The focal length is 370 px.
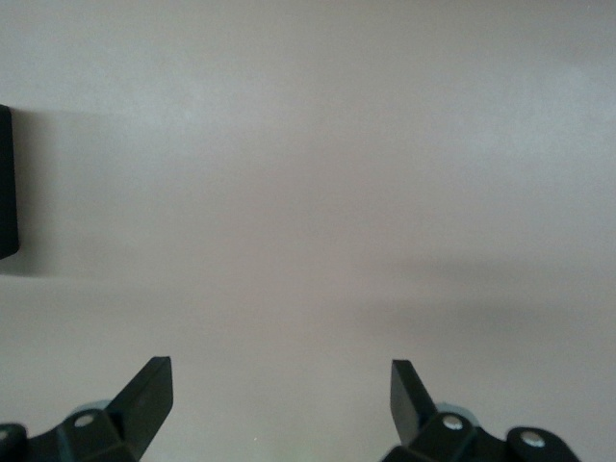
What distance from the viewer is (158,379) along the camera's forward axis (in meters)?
0.14

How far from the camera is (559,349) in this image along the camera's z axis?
591mm

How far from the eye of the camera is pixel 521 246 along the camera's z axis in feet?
1.85

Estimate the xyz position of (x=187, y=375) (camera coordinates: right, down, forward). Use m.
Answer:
(-0.204, 0.237, 0.613)

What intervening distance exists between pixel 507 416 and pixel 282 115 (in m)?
0.61

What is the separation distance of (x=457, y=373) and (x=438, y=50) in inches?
19.51

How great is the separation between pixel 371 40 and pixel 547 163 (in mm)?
311

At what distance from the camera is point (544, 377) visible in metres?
0.60

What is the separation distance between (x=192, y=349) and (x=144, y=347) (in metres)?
0.08

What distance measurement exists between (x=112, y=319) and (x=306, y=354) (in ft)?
1.05

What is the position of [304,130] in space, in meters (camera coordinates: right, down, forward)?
(-0.008, -0.148, 0.540)

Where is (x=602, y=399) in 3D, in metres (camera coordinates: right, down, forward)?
(0.477, 0.274, 0.604)

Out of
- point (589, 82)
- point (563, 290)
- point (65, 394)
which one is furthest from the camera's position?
point (65, 394)

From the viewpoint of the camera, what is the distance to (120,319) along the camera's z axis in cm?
59.8

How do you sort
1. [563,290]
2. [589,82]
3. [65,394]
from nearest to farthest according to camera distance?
[589,82] < [563,290] < [65,394]

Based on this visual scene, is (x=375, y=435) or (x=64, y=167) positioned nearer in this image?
(x=64, y=167)

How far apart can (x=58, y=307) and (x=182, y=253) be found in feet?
0.75

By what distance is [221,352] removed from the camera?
0.60 m

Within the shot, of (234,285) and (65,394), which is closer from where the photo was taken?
(234,285)

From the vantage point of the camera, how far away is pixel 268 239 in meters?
0.57

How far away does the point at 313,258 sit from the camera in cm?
57.3

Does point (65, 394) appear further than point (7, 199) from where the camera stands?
Yes

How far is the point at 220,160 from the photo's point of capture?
550 millimetres
